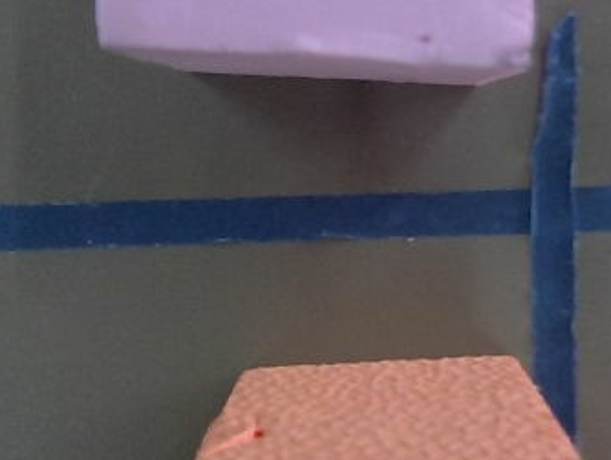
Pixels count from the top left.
the depth at pixel (75,231)? Approximately 18.6 cm.
Please tell me the depth of pixel (458,202) as seen from the camera. Approximately 18.0 cm.
I'm checking: pixel (132,74) further than 30 cm from the camera? Write 1 for yes and 0 for no. 0
